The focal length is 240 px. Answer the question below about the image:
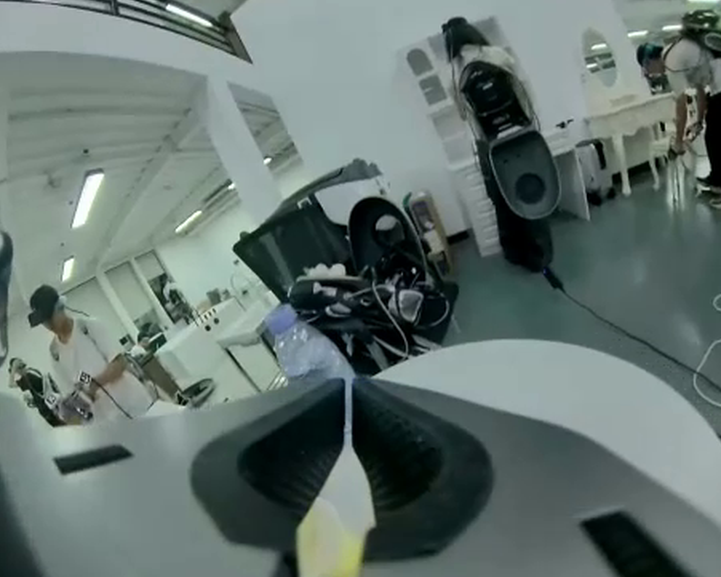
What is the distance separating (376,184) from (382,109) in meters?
1.237

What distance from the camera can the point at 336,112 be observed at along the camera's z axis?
1956 mm

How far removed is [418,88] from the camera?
62.33 inches

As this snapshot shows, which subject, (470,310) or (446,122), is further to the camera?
(446,122)

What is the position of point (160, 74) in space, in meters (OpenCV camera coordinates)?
(-1.361, -1.416, 0.935)

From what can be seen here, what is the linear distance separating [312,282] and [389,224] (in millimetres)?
587

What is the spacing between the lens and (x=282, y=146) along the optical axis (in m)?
4.118

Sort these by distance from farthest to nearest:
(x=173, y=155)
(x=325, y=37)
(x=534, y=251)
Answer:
(x=173, y=155) > (x=325, y=37) > (x=534, y=251)

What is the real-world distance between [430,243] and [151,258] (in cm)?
613.4

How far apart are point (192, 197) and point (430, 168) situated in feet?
15.665

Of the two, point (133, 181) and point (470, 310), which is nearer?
point (470, 310)

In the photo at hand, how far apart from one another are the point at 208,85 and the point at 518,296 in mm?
2660

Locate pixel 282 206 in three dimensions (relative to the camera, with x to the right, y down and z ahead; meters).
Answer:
(-0.430, -0.443, 1.224)

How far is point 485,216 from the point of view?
1.668 m

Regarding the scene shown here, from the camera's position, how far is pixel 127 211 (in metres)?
2.675

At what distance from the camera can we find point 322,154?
2.206m

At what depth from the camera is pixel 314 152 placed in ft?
7.285

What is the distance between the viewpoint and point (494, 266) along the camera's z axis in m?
1.677

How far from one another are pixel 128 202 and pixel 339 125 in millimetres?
3370

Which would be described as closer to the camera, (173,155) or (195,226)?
(173,155)

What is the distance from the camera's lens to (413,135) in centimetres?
189.9

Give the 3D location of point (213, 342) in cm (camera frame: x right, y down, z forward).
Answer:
(-220.3, 86.9, 327.4)

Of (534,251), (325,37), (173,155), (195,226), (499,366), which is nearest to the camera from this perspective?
(499,366)
